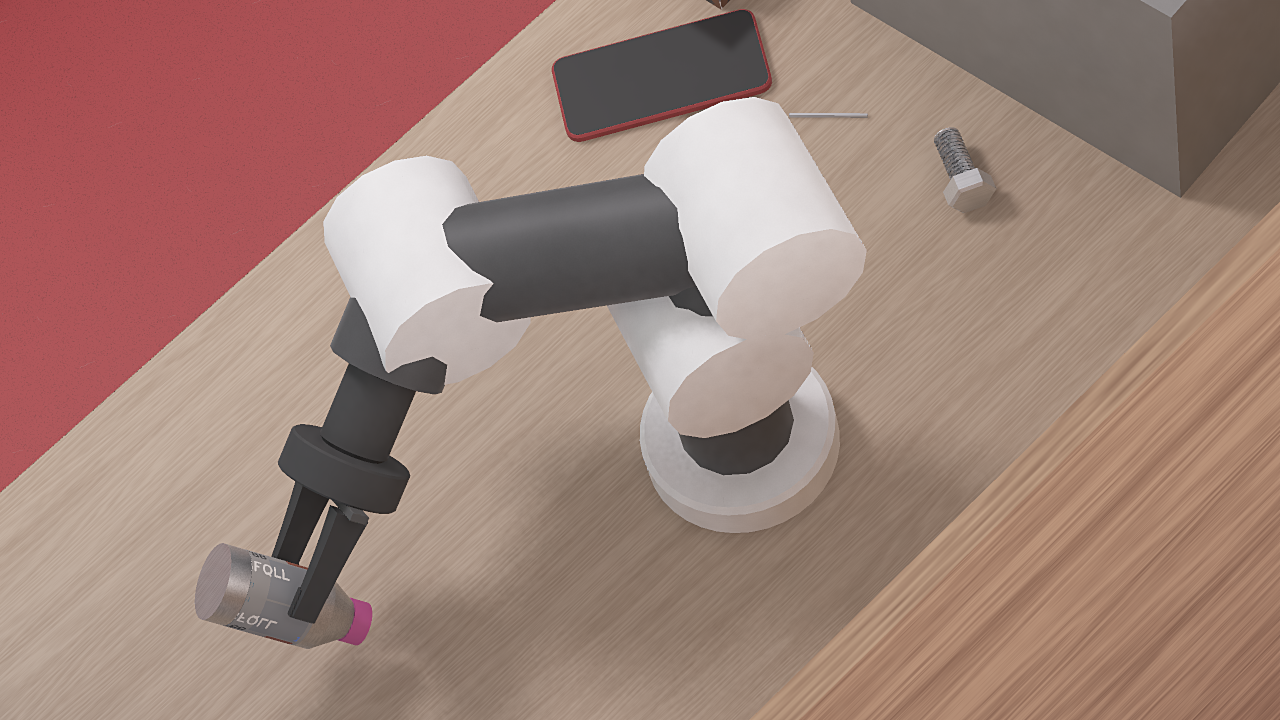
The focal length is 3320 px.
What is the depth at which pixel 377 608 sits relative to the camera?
228.3cm

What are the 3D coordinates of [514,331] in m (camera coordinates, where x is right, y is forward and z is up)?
(-0.082, 2.165, 0.019)

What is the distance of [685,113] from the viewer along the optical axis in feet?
8.004

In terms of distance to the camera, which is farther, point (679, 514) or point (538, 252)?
point (679, 514)

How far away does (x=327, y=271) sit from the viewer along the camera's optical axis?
7.963 ft

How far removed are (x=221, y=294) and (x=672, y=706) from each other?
1.184 m

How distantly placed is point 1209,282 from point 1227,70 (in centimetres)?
44.3

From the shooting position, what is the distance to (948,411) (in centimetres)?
228.3

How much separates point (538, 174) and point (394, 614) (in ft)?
1.187

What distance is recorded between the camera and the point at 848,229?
202.9 cm

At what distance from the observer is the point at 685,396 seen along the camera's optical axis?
6.883ft

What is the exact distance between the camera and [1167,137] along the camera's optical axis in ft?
7.478

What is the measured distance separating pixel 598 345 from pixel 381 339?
0.887 feet

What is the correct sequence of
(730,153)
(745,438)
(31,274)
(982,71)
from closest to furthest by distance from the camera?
(730,153) → (745,438) → (982,71) → (31,274)

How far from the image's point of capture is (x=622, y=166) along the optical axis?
7.968ft

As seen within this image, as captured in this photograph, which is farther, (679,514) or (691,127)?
(679,514)

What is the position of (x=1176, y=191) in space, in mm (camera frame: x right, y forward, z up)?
(377, 2333, 118)
